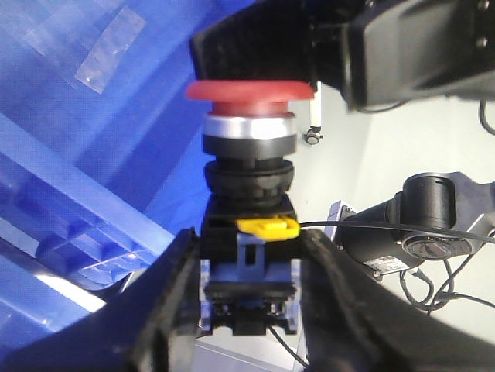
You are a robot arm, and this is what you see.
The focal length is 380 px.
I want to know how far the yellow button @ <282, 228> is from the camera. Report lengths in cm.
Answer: Its depth is about 11.3 centimetres.
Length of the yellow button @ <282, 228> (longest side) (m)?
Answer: Somewhere around 0.018 metres.
